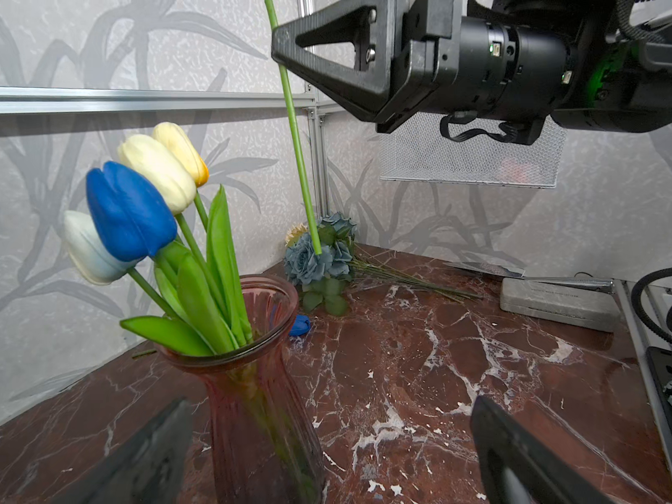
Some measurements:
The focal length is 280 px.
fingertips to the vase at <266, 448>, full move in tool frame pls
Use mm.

left by 50 millimetres / down by 140 millimetres / forward by 68 millimetres

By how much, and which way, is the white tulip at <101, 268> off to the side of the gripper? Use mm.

left by 134 millimetres

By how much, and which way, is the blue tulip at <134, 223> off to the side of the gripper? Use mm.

left by 88 millimetres

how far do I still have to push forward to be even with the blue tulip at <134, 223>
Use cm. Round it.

about 6 centimetres

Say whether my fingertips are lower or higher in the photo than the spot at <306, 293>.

lower

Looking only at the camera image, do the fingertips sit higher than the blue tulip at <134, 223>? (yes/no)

no

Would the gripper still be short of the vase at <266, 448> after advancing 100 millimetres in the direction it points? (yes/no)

no

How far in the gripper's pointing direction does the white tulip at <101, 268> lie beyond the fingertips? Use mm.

about 81 millimetres

